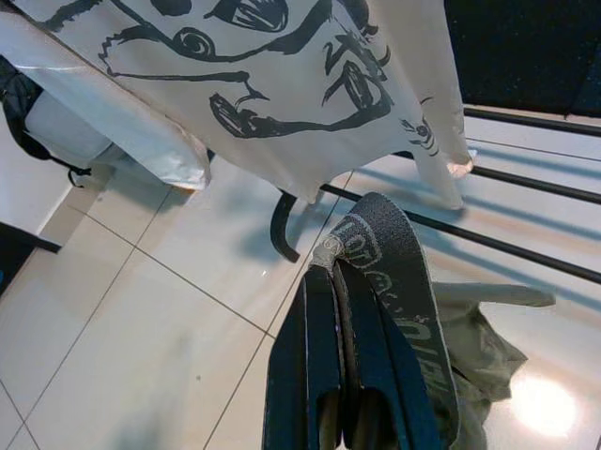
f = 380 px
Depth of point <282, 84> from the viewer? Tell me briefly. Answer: Maybe 40.9cm.
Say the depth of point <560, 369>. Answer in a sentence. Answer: I'd say 57.4cm.
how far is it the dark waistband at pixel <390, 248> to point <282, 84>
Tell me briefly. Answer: Close to 33.6cm.
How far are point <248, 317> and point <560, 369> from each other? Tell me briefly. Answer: 59.7cm
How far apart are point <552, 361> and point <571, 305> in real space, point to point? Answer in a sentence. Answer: That's roughly 9.6cm.
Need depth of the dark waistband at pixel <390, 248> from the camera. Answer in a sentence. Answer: I'd say 11.5cm.
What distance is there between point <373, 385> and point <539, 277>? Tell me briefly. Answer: Straight line: 69.5cm.
